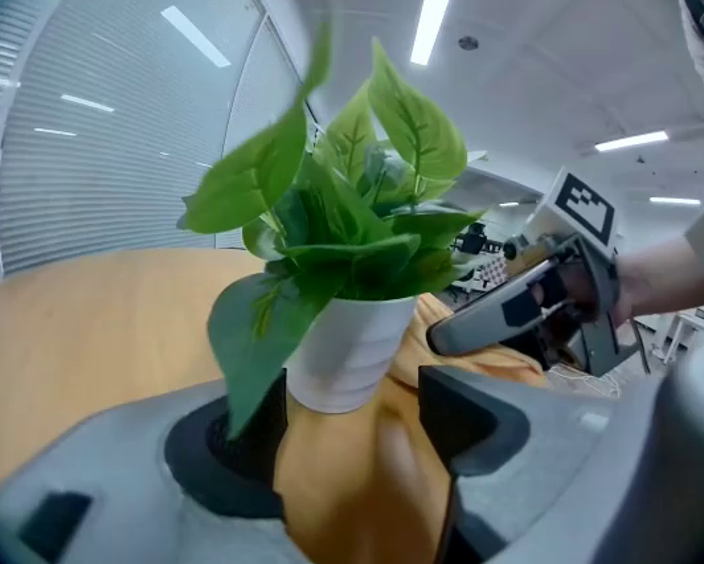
Is there a white flower pot in view? Answer yes or no.
Answer:
yes
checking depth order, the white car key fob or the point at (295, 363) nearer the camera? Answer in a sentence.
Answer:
I can't spot any white car key fob.
How much distance separates the camera from the point at (350, 356)? Use centimeters. Answer in a sentence.
Answer:
It's roughly 10.1 cm from the lens.
Where along the depth axis is the point at (417, 170), counting from the camera? Use centimeters. Tell me briefly.
Answer:
About 10.0 cm.
